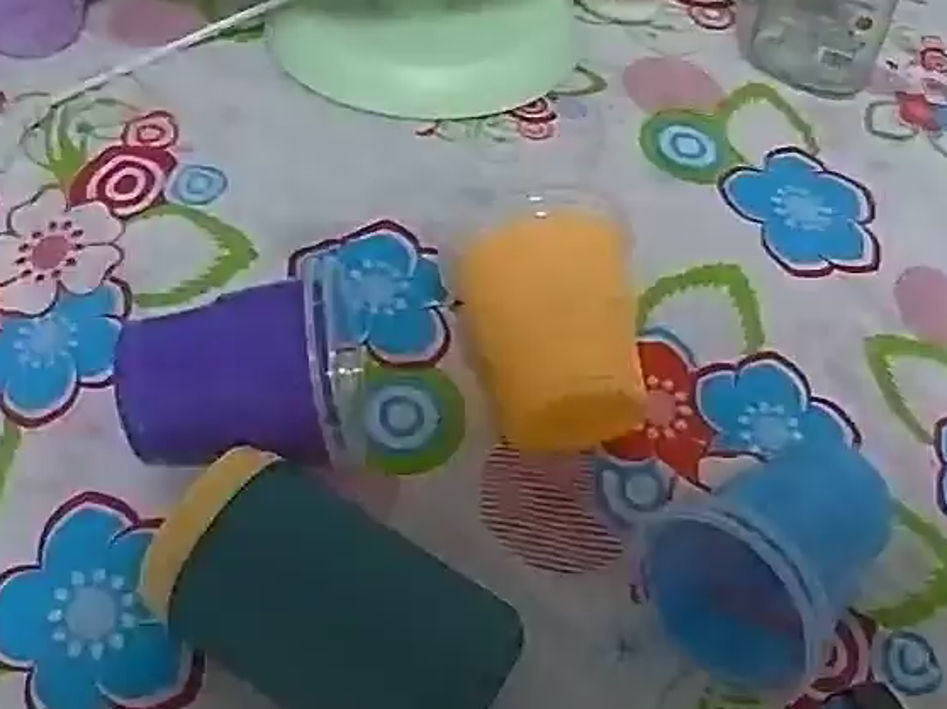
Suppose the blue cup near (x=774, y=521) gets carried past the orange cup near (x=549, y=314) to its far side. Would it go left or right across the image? Left.
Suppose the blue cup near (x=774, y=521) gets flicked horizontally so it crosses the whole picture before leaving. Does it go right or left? Left.
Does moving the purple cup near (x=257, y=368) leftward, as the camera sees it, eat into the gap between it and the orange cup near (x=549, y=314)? No.
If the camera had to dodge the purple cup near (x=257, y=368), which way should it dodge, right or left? Right.
